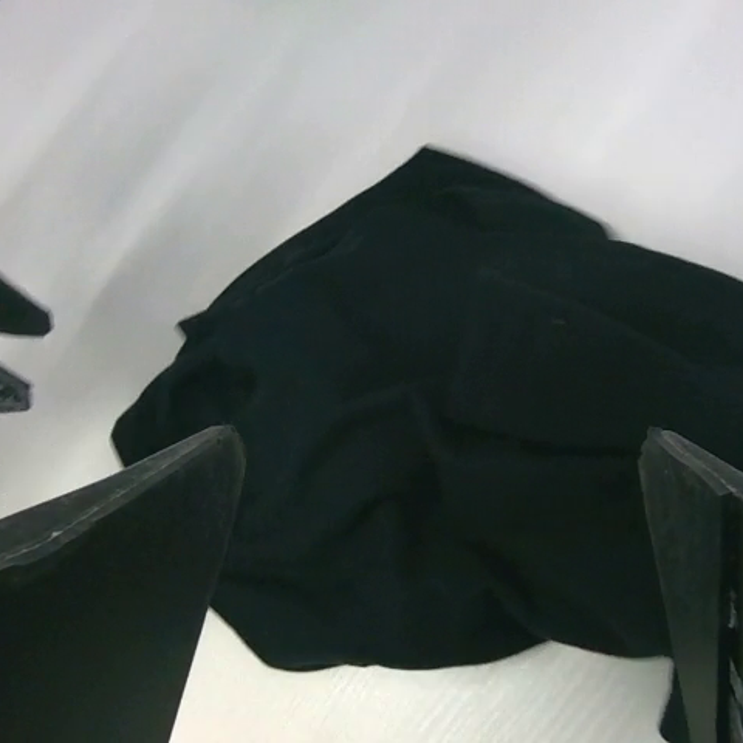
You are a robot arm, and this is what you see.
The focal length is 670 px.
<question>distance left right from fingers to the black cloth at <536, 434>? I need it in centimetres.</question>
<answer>3.5 centimetres right</answer>
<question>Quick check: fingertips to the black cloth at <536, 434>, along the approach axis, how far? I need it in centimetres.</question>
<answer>about 6.0 centimetres</answer>
